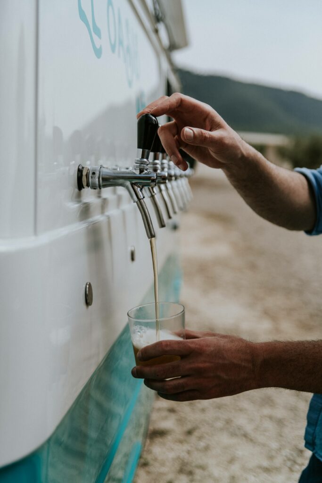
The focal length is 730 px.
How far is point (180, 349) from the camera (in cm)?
100.8
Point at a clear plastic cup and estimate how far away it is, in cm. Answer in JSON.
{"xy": [150, 328], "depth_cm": 103.6}
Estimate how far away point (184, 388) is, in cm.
102.1
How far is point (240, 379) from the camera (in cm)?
107.8
